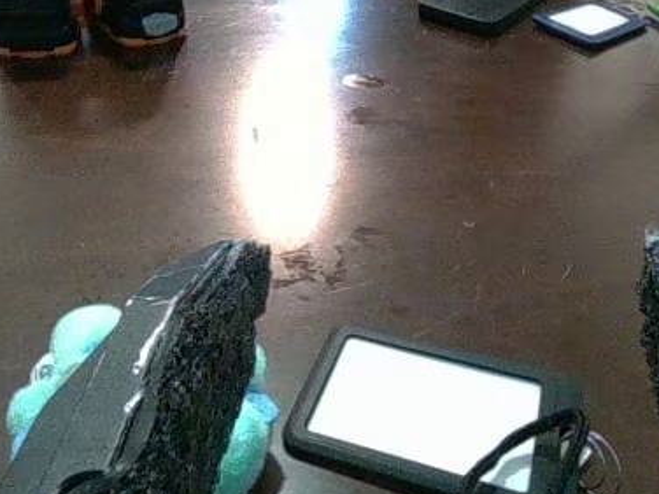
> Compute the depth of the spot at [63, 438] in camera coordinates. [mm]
72 millimetres from the camera.
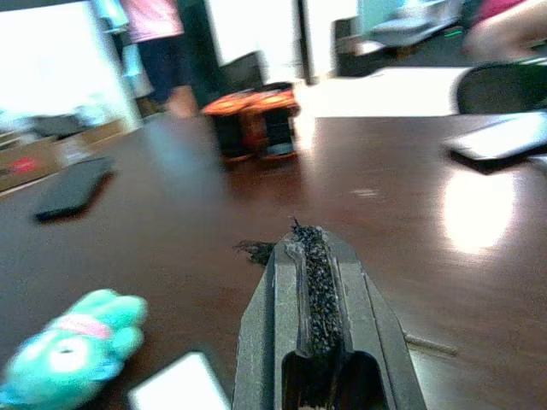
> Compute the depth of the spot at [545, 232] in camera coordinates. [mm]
260 millimetres from the camera.
